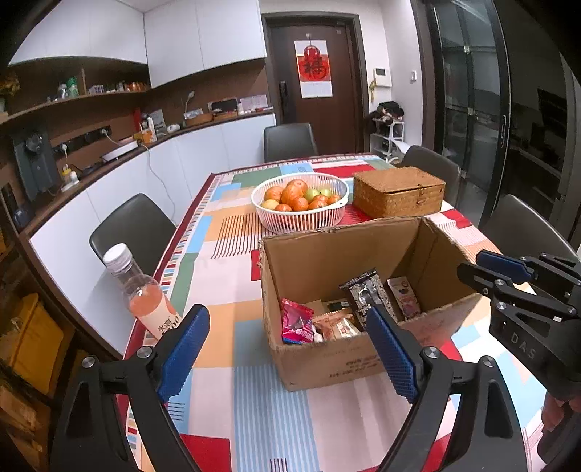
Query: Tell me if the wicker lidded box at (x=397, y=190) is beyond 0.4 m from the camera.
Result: yep
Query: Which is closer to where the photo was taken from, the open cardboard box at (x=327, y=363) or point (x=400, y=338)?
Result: point (x=400, y=338)
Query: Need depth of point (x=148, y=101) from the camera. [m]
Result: about 1.529 m
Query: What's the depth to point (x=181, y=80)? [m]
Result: about 1.485 m
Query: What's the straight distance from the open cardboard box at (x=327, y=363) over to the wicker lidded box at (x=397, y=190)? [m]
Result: about 0.438 m
